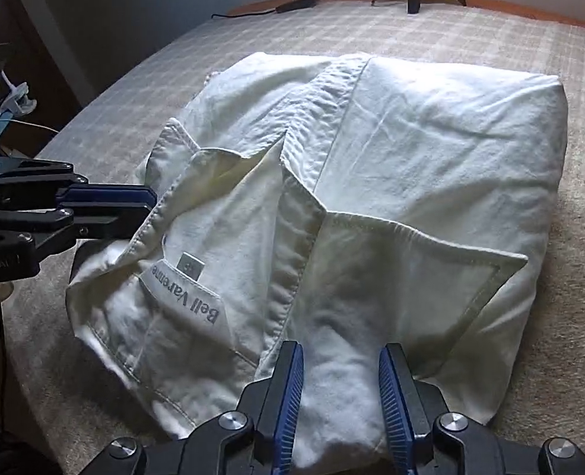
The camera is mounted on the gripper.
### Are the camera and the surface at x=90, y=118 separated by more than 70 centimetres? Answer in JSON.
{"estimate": false}

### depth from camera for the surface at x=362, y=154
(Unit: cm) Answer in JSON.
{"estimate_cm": 14.7}

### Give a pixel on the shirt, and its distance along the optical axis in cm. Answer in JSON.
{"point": [420, 143], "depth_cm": 13.7}

